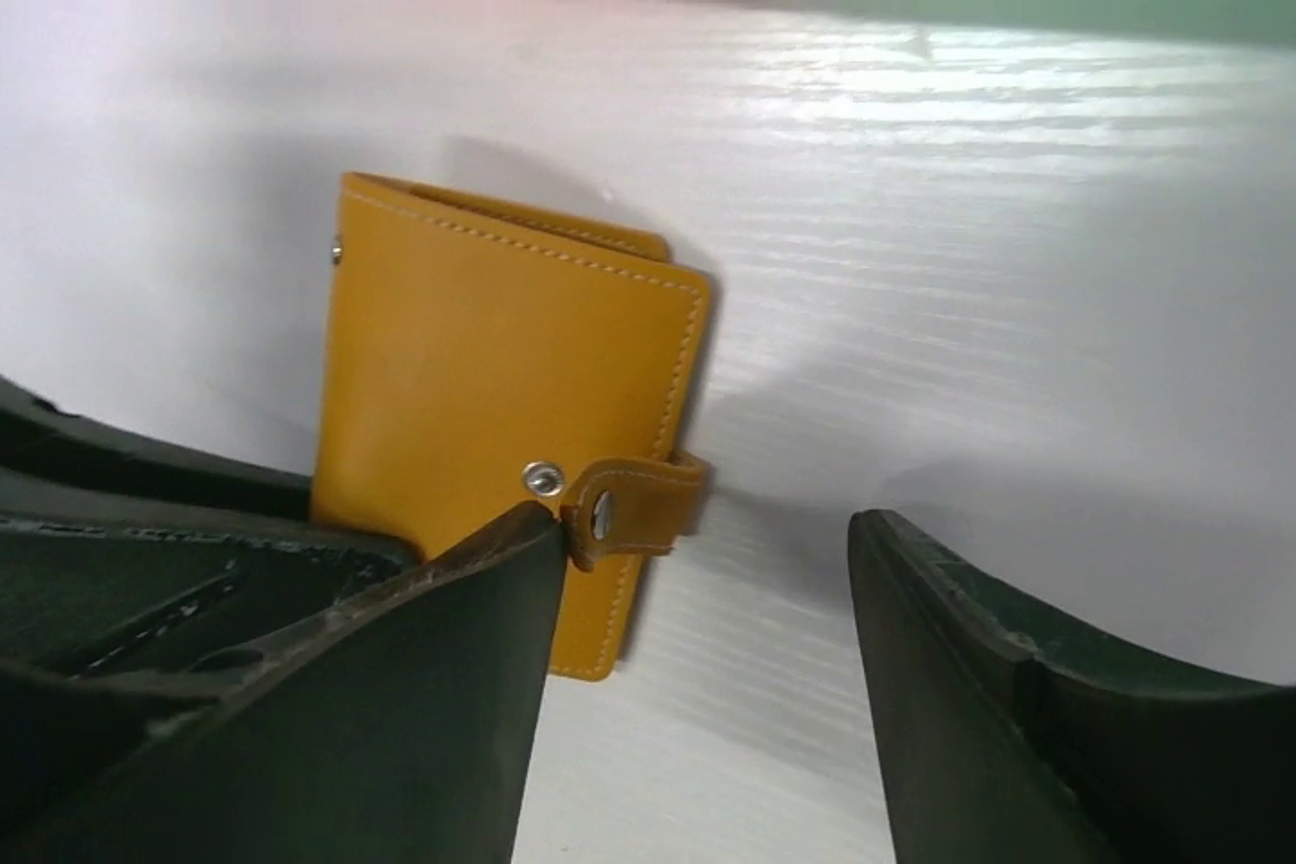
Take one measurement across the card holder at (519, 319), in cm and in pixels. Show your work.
Physical span ≈ 8.7 cm
Edge pixels: (322, 399), (705, 467)
Apparent span = √((705 − 322)² + (467 − 399)²) = 389 px
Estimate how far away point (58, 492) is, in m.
0.15
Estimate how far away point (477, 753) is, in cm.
10.0
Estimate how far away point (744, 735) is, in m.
0.19
